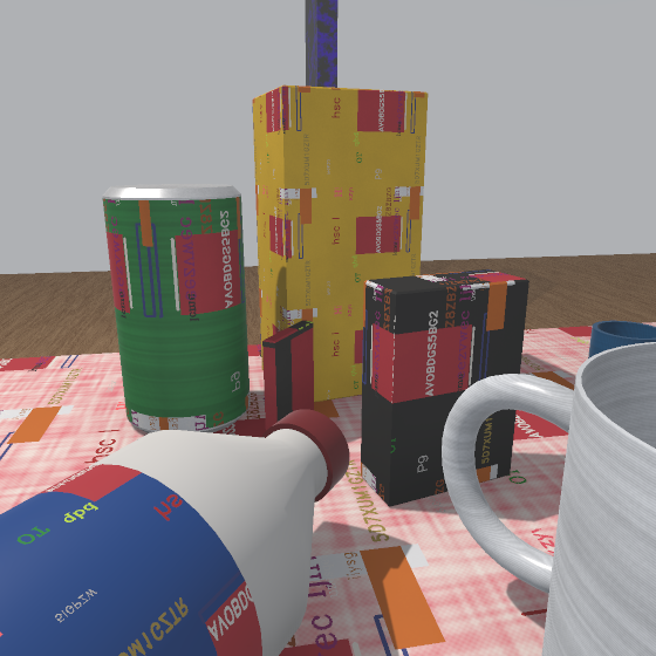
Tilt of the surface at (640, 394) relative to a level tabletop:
90 deg
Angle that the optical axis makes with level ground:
16 deg
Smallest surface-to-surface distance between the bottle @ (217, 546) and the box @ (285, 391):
61 mm
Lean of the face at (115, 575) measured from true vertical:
58 deg
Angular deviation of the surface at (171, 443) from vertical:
88 deg
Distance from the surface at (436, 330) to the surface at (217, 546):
123 mm
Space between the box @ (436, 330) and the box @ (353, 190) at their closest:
80 mm
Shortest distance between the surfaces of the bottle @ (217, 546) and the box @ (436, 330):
25 mm
